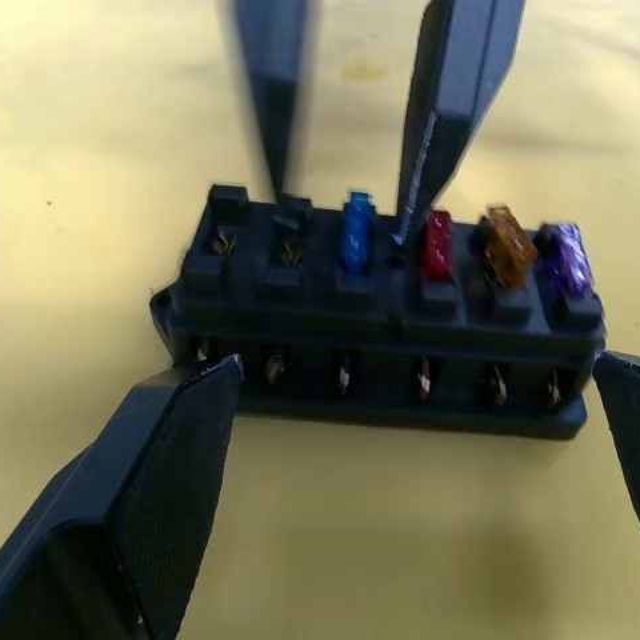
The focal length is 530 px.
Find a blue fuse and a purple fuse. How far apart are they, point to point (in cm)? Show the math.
Blue fuse: at (359, 210), depth ≈ 11.0 cm
Purple fuse: at (567, 260), depth ≈ 11.3 cm
Offset in the image plane ≈ 4.6 cm
Depth offset = 11.3 - 11.0 = 0.3 cm
Total distance = √(offset in the image plane² + depth offset²) = √(4.6² + 0.3²) = 4.6 cm
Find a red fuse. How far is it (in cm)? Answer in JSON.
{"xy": [436, 263], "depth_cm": 10.8}
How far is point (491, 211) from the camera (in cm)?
11.6
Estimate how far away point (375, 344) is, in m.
0.11
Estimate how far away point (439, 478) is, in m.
0.12
